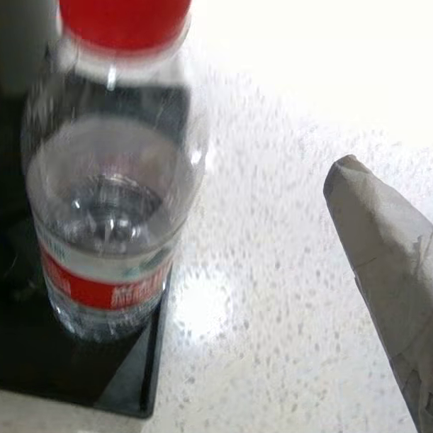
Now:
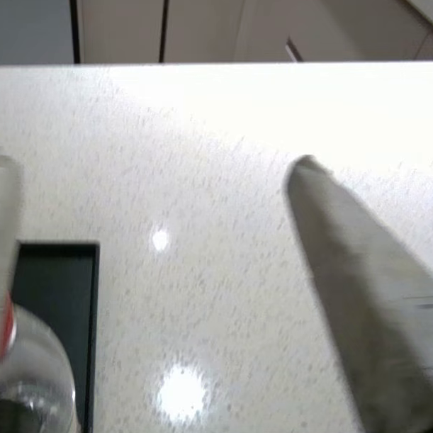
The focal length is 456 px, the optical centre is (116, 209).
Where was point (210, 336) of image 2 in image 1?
[312, 203]
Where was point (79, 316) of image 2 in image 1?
hidden
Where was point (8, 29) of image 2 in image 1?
out of view
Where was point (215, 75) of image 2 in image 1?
out of view
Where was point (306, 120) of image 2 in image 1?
out of view
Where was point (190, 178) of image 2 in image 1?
[306, 41]
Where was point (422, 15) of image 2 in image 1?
out of view
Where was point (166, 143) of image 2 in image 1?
[281, 2]
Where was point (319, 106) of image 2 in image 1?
out of view
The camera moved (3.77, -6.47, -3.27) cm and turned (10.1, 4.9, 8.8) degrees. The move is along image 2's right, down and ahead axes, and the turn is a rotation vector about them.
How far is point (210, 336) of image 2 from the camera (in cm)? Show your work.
Same point in image 1: (312, 203)
Lens distortion: small
With the camera's turn undone = (312, 203) rotated by (-10.1, -4.9, -8.8) degrees = (272, 256)
Disparity in y = 256 − 336 = -80 px
Pixels from centre = 256 − 209 = 47 px
Depth = (focal length × move down − pixels from centre × move ahead) / disparity = (456 × (-6.47) − 47 × (-3.27)) / (-80) = (-2950.32 − (-153.69)) / (-80) = -2796.63 / (-80) = 35.0 cm
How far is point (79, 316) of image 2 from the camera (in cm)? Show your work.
Same point in image 1: hidden, so can't triangulate
Depth by eye ≈ 35.8 cm
